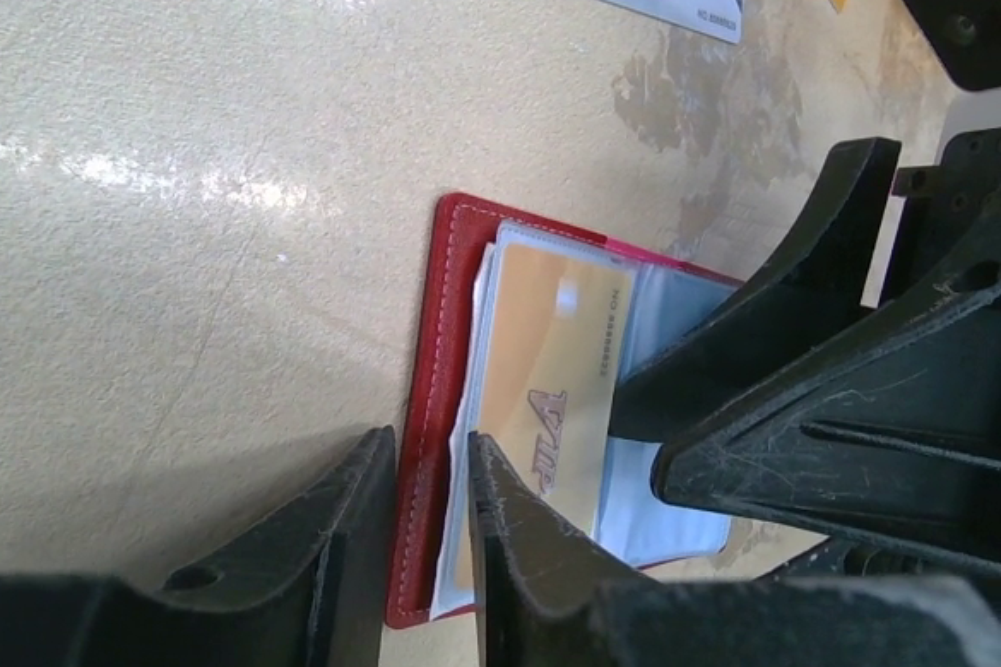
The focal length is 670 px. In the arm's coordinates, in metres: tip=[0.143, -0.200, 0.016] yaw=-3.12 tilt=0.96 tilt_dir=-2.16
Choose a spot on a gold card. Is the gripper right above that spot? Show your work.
Gold card: pixel (562, 305)
Where the gripper would land: (407, 438)
Error right in the picture ≈ 0.047 m
Error up in the picture ≈ 0.029 m
Picture right, in the arm's axes = (cos(yaw), sin(yaw)) = (cos(-3.12), sin(-3.12)) = (-1.000, -0.022)
Picture up, in the arm's axes = (-sin(yaw), cos(yaw)) = (0.022, -1.000)
Move = error right × picture right + error up × picture up = 0.047 × (-1.000, -0.022) + 0.029 × (0.022, -1.000) = (-0.046, -0.030) m
Goal = tip + move = (0.143, -0.200) + (-0.046, -0.030) = (0.097, -0.230) m
Length of the move = √((-0.046)² + (-0.030)²) = 0.055 m
Lined up (within 0.02 m)? 0.055 ≥ 0.02, so no
